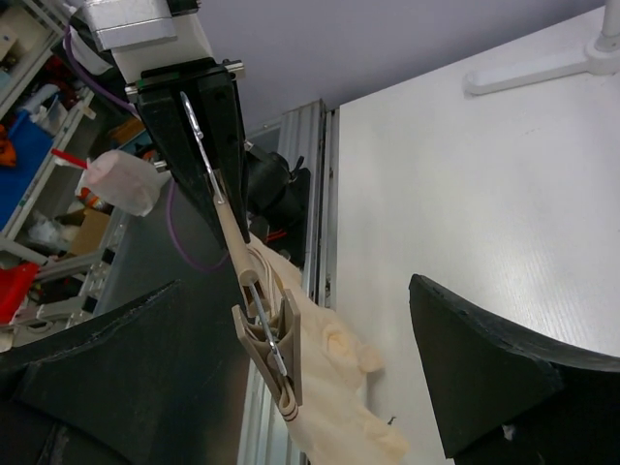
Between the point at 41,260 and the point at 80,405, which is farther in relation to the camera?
the point at 41,260

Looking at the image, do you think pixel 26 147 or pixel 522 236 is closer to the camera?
pixel 522 236

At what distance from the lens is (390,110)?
2.254 feet

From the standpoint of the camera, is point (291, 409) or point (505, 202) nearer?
point (291, 409)

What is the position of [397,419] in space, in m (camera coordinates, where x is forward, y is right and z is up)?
(0.422, 0.095, -0.205)

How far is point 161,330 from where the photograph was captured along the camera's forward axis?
120mm

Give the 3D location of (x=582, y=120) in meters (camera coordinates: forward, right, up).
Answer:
(0.498, 0.357, 0.151)

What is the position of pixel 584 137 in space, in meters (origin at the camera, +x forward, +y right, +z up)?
(0.486, 0.350, 0.126)

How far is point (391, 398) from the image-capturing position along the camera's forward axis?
0.436 meters

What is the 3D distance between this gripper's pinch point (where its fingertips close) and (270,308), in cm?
4.3

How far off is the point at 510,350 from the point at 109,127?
9.043ft

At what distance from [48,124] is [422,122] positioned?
2097 mm

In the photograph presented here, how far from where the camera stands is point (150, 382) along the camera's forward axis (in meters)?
0.112

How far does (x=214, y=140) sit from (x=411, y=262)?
1.084ft

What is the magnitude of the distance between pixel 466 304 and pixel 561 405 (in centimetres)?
5.0

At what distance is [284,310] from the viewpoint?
6.80 inches

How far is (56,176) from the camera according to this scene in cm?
208.6

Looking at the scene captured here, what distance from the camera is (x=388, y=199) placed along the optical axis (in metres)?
0.586

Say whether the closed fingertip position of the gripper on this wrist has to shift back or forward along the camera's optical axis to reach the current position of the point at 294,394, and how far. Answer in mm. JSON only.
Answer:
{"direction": "forward", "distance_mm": 22}

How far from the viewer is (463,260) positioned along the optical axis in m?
0.480

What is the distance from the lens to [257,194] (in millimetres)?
551

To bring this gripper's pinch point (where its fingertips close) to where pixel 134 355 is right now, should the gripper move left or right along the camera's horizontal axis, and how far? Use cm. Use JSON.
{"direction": "left", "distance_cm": 4.2}

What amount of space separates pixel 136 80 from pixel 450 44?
0.621 m

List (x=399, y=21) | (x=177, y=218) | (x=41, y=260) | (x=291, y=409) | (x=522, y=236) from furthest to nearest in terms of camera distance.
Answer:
(x=41, y=260) → (x=177, y=218) → (x=399, y=21) → (x=522, y=236) → (x=291, y=409)

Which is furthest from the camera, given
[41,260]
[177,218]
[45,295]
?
[41,260]

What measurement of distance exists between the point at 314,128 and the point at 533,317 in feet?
1.703

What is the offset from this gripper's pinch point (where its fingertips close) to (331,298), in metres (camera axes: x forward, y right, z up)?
(0.395, 0.033, -0.071)
